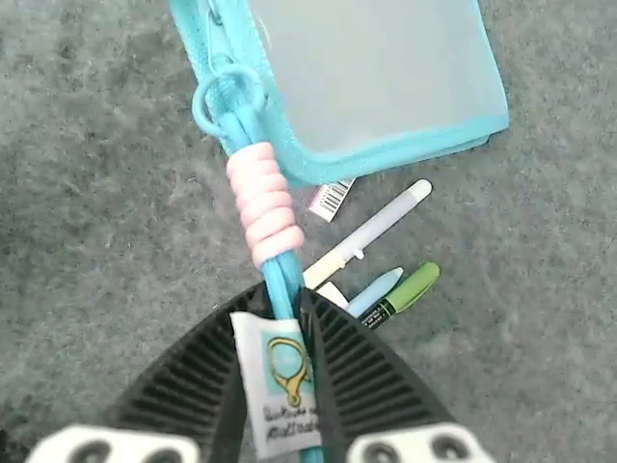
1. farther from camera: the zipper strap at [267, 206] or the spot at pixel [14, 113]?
the spot at pixel [14, 113]
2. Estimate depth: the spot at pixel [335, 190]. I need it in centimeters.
26.4 centimeters
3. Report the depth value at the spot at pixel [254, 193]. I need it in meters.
0.130 meters
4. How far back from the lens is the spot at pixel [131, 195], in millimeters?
257 millimeters
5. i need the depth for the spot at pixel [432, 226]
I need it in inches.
11.5 inches
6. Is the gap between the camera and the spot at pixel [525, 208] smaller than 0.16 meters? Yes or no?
no
